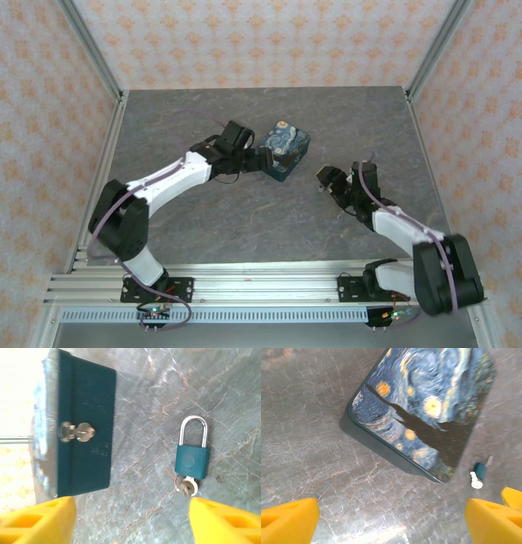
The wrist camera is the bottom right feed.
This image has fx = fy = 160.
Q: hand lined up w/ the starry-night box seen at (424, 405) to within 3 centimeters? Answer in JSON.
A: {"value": false}
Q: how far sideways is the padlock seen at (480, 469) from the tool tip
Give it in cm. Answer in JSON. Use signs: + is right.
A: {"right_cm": 15.7}
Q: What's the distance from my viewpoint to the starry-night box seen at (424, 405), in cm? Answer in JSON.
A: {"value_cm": 15.7}
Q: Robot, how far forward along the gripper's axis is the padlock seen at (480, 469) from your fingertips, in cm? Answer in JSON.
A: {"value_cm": 17.0}
